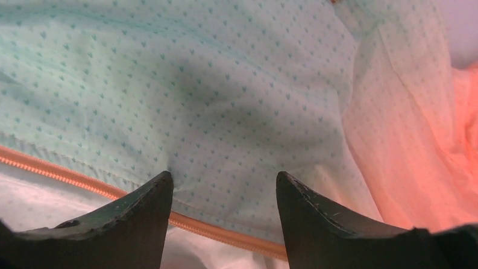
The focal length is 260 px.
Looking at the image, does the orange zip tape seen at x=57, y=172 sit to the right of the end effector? No
